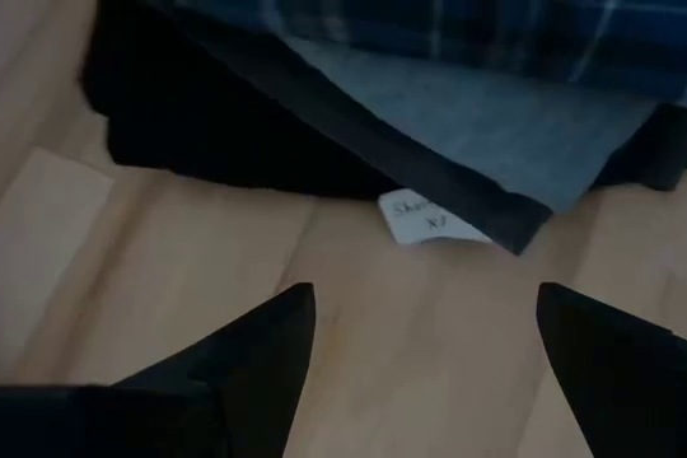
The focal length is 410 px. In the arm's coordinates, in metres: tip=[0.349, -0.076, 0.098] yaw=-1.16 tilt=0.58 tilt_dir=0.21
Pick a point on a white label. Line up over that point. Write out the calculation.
White label: pixel (421, 219)
Spot straight below the gripper: (389, 313)
Gap right in the image ≈ 0.016 m
Gap up in the image ≈ 0.046 m
Image right, in the arm's axes = (cos(yaw), sin(yaw)) = (cos(-1.16), sin(-1.16)) = (0.399, -0.917)
Image up, in the arm's axes = (-sin(yaw), cos(yaw)) = (0.917, 0.399)
Move = gap right · image right + gap up · image up = 0.016 · (0.399, -0.917) + 0.046 · (0.917, 0.399) = (0.049, 0.004) m
Goal = tip + move = (0.349, -0.076) + (0.049, 0.004) = (0.398, -0.072) m
Distance to move = √(0.049² + 0.004²) = 0.049 m
Lined up to begin with (within 0.02 m)? 0.049 ≥ 0.02, so no
